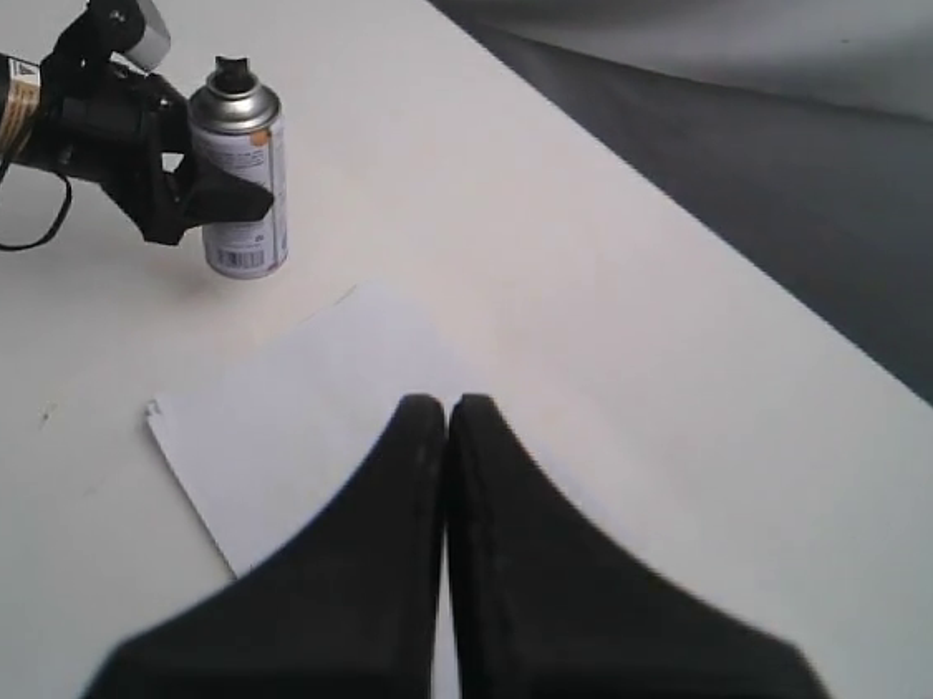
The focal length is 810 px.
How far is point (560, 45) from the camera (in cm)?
122.3
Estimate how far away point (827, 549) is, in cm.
58.8
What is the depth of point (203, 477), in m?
0.59
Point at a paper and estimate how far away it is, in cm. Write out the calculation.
Pixel: (261, 446)
Endpoints: (187, 494), (430, 324)
Span in the image = sqrt((430 - 187)^2 + (494 - 324)^2) = 297 px
Physical span: about 23.1 cm
Distance from the camera = focal length * physical span / span in the image = 810 * 23.1 / 297 = 63.0 cm
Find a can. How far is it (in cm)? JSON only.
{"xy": [234, 111], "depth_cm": 57.3}
